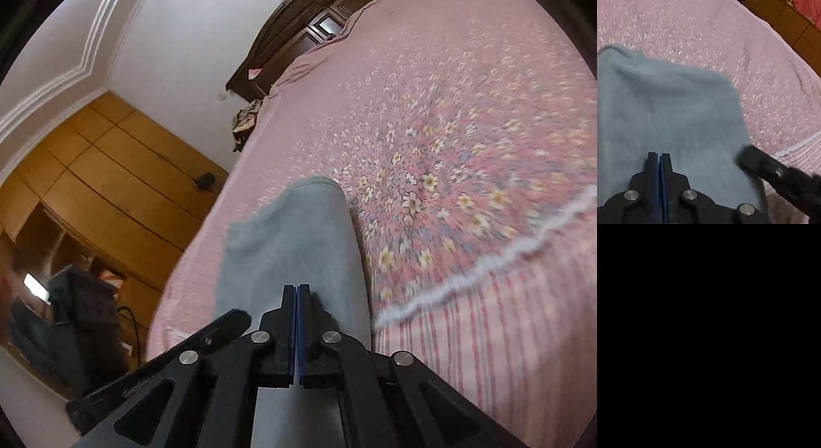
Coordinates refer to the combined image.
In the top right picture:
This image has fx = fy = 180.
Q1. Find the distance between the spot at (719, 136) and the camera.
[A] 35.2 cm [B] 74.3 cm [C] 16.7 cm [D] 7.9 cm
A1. [C] 16.7 cm

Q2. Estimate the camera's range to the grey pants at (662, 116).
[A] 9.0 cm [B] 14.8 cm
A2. [B] 14.8 cm

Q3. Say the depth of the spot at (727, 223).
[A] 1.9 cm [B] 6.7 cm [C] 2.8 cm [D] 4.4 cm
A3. [B] 6.7 cm

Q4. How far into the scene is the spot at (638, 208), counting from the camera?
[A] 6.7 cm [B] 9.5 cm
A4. [A] 6.7 cm

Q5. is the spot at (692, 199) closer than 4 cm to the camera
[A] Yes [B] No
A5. [B] No

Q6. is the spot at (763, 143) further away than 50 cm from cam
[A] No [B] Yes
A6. [A] No

